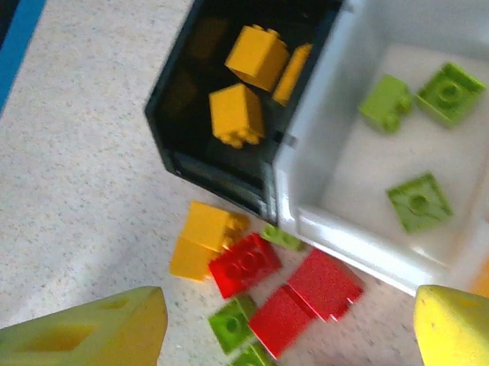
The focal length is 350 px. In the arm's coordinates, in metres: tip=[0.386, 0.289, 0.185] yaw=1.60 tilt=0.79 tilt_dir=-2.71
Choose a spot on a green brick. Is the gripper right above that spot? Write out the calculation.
Green brick: pixel (418, 200)
Going straight down, the gripper lands at: (377, 278)
Error right in the image ≈ 0.033 m
Error up in the image ≈ 0.050 m
Image right, in the arm's axes = (cos(yaw), sin(yaw)) = (cos(1.60), sin(1.60)) = (-0.029, 1.000)
Image up, in the arm's axes = (-sin(yaw), cos(yaw)) = (-1.000, -0.029)
Move = error right × image right + error up × image up = 0.033 × (-0.029, 1.000) + 0.050 × (-1.000, -0.029) = (-0.051, 0.032) m
Goal = tip + move = (0.386, 0.289) + (-0.051, 0.032) = (0.335, 0.321) m
Length of the move = √((-0.051)² + 0.032²) = 0.060 m
Lined up (within 0.02 m)? 0.060 ≥ 0.02, so no
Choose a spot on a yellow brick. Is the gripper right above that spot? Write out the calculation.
Yellow brick: pixel (258, 57)
Going straight down, the gripper lands at: (377, 278)
Error right in the image ≈ -0.077 m
Error up in the image ≈ 0.173 m
Image right, in the arm's axes = (cos(yaw), sin(yaw)) = (cos(1.60), sin(1.60)) = (-0.029, 1.000)
Image up, in the arm's axes = (-sin(yaw), cos(yaw)) = (-1.000, -0.029)
Move = error right × image right + error up × image up = -0.077 × (-0.029, 1.000) + 0.173 × (-1.000, -0.029) = (-0.171, -0.082) m
Goal = tip + move = (0.386, 0.289) + (-0.171, -0.082) = (0.215, 0.207) m
Length of the move = √((-0.171)² + (-0.082)²) = 0.190 m
Lined up (within 0.02 m)? 0.190 ≥ 0.02, so no
